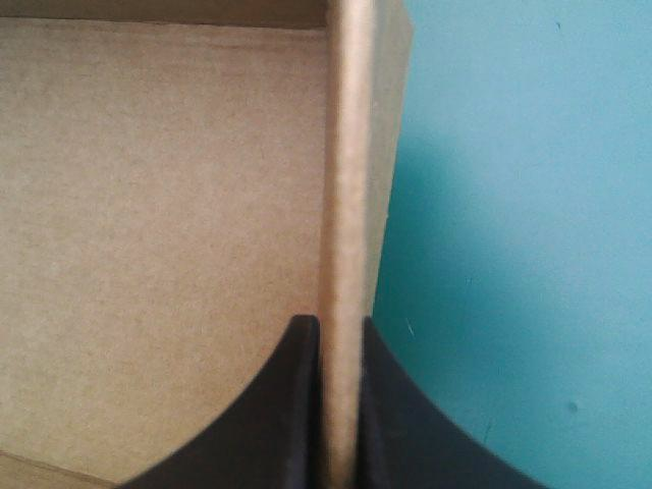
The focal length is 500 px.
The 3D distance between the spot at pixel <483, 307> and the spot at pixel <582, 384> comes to 5.1 centimeters.
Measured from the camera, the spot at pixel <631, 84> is 22.6 centimeters away.
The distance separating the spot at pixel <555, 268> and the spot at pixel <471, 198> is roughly 4.9 centimeters.
